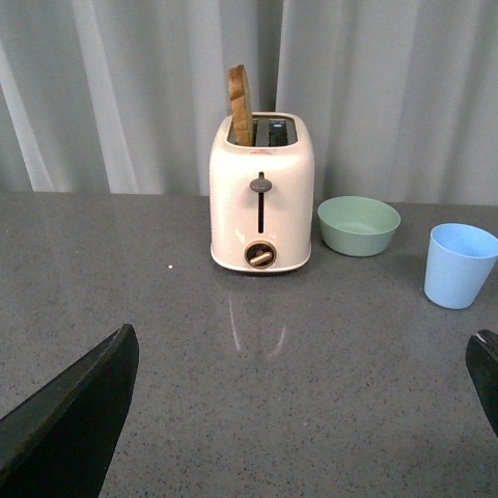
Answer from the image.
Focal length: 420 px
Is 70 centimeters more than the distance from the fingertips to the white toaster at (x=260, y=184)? yes
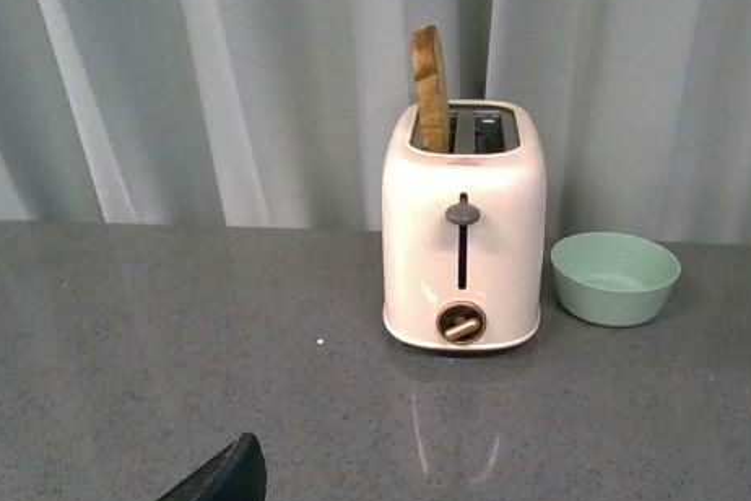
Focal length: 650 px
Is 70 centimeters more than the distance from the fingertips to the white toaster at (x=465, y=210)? yes
